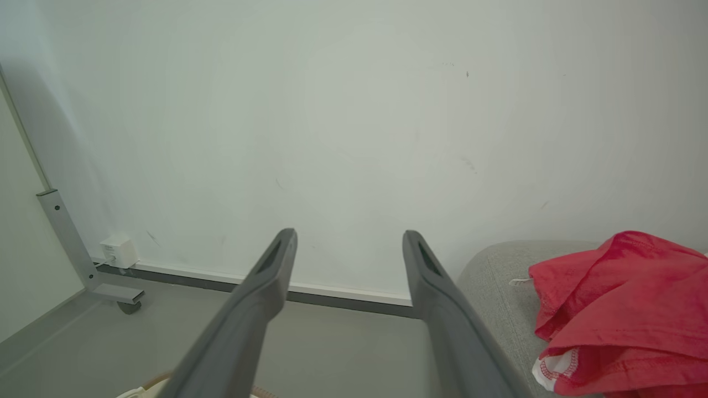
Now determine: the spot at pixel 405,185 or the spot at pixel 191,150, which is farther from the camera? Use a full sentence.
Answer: In terms of distance to the camera, between the spot at pixel 405,185 and the spot at pixel 191,150 the larger belongs to the spot at pixel 191,150.
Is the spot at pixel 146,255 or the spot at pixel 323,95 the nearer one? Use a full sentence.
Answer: From the camera's viewpoint, the closer of the spot at pixel 146,255 and the spot at pixel 323,95 is the spot at pixel 323,95.
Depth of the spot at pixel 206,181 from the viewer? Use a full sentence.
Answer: The spot at pixel 206,181 is at a depth of 0.710 m.
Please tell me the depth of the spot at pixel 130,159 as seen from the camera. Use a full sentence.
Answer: The spot at pixel 130,159 has a depth from the camera of 0.739 m.
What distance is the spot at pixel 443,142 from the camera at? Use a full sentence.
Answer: The distance between the lens and the spot at pixel 443,142 is 0.532 m.
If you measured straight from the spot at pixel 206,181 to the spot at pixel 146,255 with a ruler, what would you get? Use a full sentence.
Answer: The direct distance between the spot at pixel 206,181 and the spot at pixel 146,255 works out to 0.423 m.
